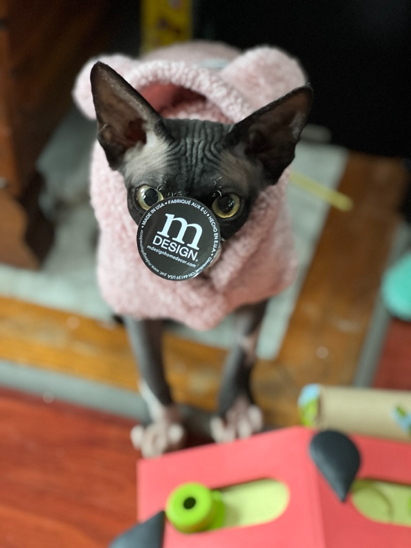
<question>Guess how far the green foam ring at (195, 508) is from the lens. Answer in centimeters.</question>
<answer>59.3 centimeters</answer>
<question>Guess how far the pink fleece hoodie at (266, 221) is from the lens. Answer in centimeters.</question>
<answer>56.2 centimeters</answer>
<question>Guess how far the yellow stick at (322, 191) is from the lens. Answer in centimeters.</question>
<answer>88.9 centimeters</answer>
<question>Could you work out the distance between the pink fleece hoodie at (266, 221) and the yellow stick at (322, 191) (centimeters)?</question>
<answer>33.9 centimeters</answer>
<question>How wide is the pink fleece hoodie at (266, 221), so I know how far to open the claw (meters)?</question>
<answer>0.129 meters</answer>
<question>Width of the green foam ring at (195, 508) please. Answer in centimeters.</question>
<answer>3.3 centimeters</answer>
